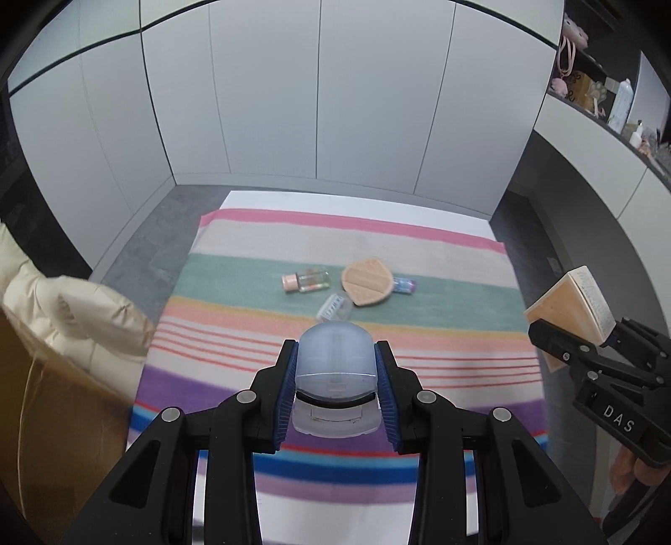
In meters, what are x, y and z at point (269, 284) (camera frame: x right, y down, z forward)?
(-0.087, 0.002, 0.343)

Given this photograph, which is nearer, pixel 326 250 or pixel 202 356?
pixel 202 356

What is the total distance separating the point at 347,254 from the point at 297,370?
0.939 ft

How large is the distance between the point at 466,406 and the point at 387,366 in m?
0.24

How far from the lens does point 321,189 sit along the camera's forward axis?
120.6 centimetres

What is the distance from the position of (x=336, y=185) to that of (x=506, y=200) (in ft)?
3.79

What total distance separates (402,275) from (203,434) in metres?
0.34

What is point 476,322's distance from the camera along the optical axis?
324 mm

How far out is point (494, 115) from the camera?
0.71m

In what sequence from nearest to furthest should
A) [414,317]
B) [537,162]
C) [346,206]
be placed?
1. [414,317]
2. [346,206]
3. [537,162]

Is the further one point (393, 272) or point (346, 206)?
point (346, 206)

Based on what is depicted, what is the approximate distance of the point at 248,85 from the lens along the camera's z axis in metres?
0.80

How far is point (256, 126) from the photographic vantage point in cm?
96.2

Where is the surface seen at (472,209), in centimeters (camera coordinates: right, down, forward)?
(68.7, -36.5, 110.7)

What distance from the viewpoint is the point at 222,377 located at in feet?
0.87

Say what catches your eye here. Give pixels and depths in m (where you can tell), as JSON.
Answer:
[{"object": "purple-capped tube", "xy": [404, 286], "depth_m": 0.335}, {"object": "brown cardboard box", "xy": [46, 403]}, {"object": "cream padded jacket", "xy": [80, 310]}, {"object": "translucent blue case", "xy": [334, 361], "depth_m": 0.113}, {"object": "striped cloth", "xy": [440, 260], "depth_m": 0.388}]

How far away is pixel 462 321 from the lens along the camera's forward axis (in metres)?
0.32

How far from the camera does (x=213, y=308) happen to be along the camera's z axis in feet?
1.04
